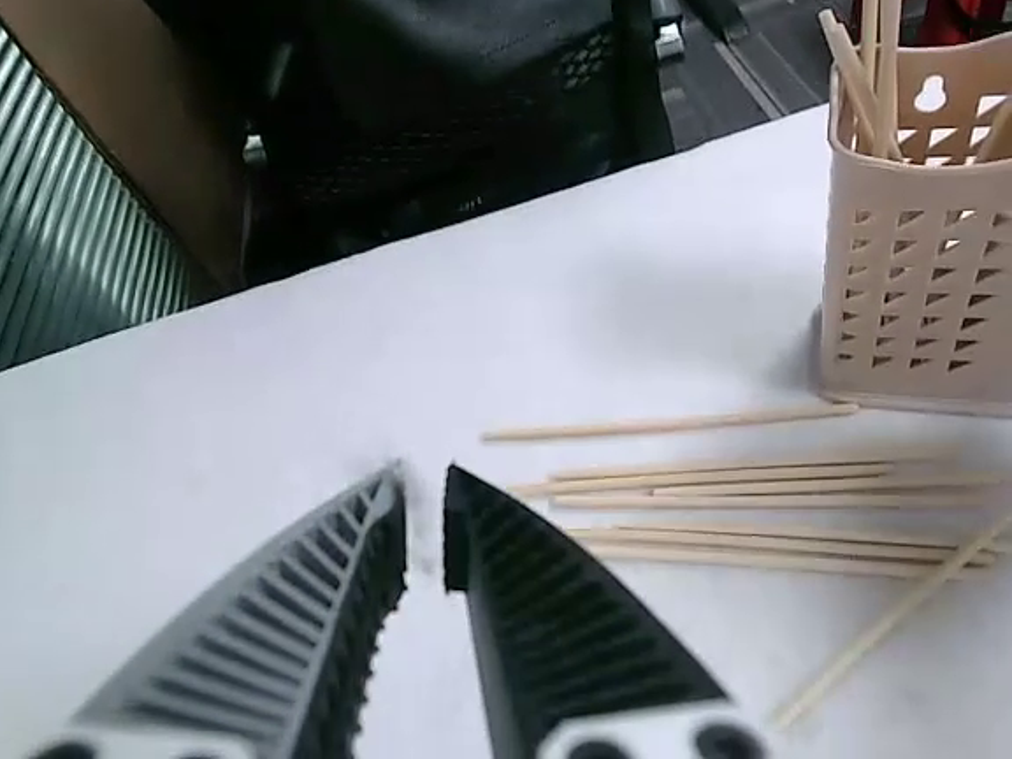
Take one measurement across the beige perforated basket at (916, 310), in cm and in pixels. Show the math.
Physical span ≈ 17.0 cm
Opposite edges: (916, 50), (916, 408)
Span in the image = 408 - 50 = 358 px
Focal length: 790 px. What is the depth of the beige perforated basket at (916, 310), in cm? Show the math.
Distance from the camera = focal length × physical span / span in the image = 790 × 17.0 / 358 = 37.5 cm
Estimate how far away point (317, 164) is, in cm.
93.5
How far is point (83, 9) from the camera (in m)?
1.054
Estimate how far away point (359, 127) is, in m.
0.886
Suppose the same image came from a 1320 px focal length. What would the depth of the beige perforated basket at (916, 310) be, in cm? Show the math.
Distance from the camera = focal length × physical span / span in the image = 1320 × 17.0 / 358 = 62.7 cm
